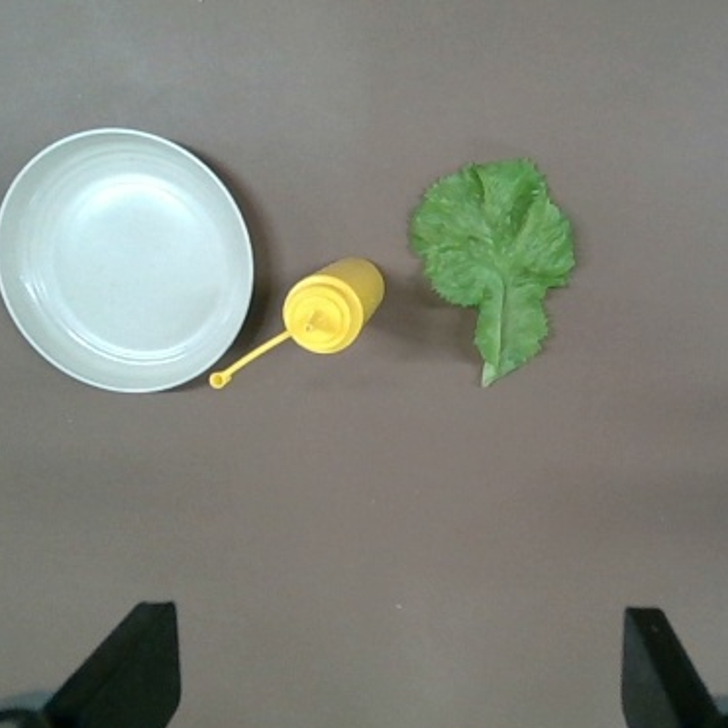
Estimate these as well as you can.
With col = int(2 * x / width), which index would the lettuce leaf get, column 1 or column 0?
column 1

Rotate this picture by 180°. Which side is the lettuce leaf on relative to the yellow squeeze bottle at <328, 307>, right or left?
left

